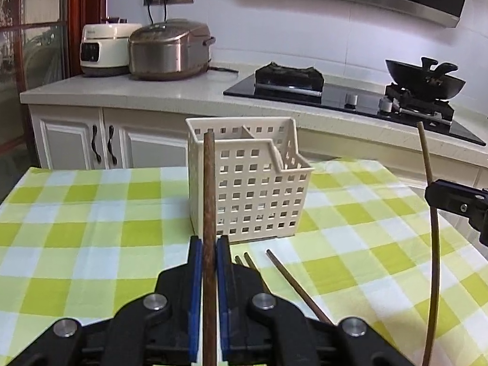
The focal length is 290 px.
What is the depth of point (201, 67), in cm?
102.6
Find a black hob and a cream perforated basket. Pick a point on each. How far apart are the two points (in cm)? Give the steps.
Black hob: pixel (332, 98), depth ≈ 78.4 cm
Cream perforated basket: pixel (261, 171), depth ≈ 32.6 cm
Gap in the image plane ≈ 37.3 cm
Depth gap = 78.4 − 32.6 = 45.8 cm
Distance = √(gap in the image plane² + depth gap²) = √(37.3² + 45.8²) = 59.1 cm
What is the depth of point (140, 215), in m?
0.423
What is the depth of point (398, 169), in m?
0.622
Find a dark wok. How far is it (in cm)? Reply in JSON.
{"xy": [429, 86], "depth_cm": 65.3}
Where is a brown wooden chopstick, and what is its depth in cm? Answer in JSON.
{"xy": [309, 301], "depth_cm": 28.2}
